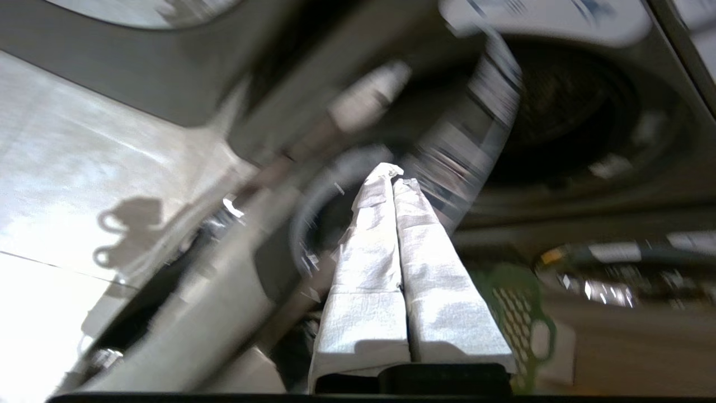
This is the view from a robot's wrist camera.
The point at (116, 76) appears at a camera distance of 64.8 centimeters.
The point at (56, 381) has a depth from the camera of 69.4 centimeters.
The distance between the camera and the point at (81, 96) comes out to 76.4 centimeters.
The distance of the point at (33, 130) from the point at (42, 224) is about 19.1 centimeters.
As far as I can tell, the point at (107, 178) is 79.4 centimeters from the camera.
